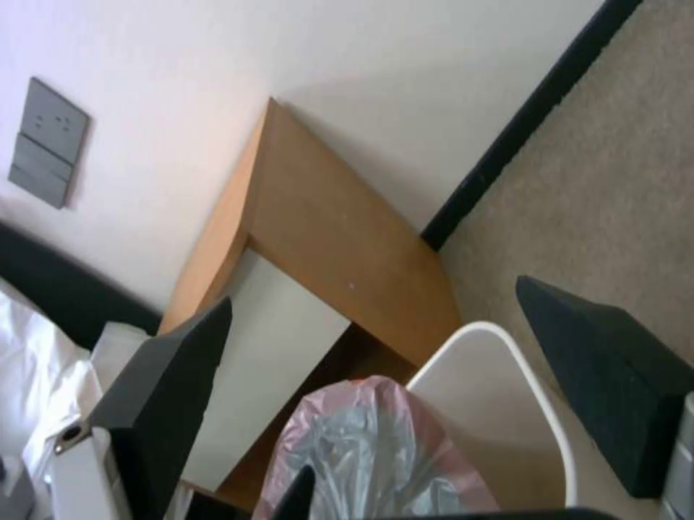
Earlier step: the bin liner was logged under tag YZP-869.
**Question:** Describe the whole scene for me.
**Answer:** The camera is tilted, so the room looks slanted, with a wooden cabinet with a pale front standing against a light wall. A white bin and a crinkled pink and grey plastic bag are near the bottom, and white fabric-like material is at the left. There is a grey socket plate on the wall and a beige floor on the right.

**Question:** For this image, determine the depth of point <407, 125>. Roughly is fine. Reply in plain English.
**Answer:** 670 mm, roughly.

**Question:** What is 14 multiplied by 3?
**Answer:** It is 42.

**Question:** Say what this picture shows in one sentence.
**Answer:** A tilted view past dark gripper fingers shows a wooden cabinet against a wall, with a white bin and a pinkish plastic bag in front of it.

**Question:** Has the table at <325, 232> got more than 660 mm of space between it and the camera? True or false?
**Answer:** false

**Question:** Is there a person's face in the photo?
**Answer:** No, there is no face in view.

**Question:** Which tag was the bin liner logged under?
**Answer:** Tag YZP-869.

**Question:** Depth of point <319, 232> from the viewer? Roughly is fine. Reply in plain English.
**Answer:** Approximately 473 mm.

